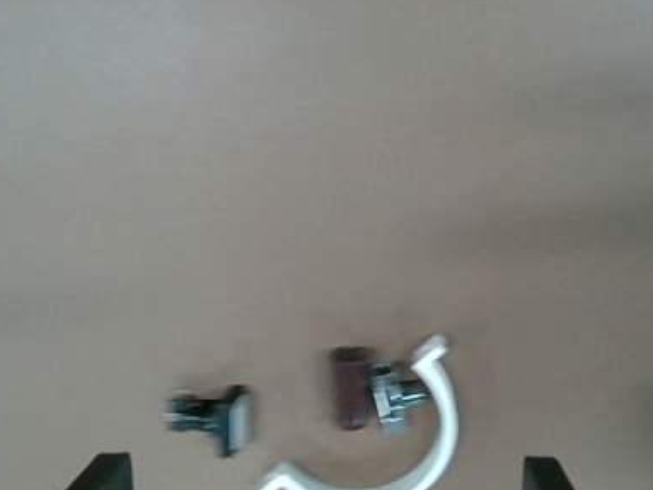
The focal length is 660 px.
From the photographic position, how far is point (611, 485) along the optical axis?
0.552 meters

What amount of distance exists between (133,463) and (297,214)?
270 millimetres

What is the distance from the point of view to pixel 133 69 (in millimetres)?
491

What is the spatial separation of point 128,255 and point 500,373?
313 mm

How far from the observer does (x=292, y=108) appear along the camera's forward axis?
0.489 meters

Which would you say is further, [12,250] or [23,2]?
[12,250]

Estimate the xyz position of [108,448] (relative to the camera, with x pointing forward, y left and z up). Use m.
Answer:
(0.584, 0.188, -0.176)

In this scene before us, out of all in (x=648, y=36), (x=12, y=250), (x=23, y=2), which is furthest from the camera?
(x=12, y=250)

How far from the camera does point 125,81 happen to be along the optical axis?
0.494 meters

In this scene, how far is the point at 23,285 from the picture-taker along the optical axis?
548mm

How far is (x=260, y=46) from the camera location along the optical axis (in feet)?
1.571

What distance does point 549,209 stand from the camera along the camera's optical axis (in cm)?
49.1

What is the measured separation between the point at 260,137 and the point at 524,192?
202mm

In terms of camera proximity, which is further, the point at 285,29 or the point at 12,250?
the point at 12,250

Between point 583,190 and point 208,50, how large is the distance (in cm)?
29.5

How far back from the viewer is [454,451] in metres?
0.556

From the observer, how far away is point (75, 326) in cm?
55.4

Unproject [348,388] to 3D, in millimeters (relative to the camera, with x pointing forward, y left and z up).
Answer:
(522, -18, -113)

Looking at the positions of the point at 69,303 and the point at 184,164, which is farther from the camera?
the point at 69,303

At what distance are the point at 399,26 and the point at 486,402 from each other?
0.305 meters

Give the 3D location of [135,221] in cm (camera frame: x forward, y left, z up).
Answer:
(52.4, 14.8, 1.9)

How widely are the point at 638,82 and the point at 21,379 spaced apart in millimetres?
546

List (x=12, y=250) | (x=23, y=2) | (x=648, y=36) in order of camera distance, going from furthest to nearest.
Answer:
(x=12, y=250) → (x=23, y=2) → (x=648, y=36)
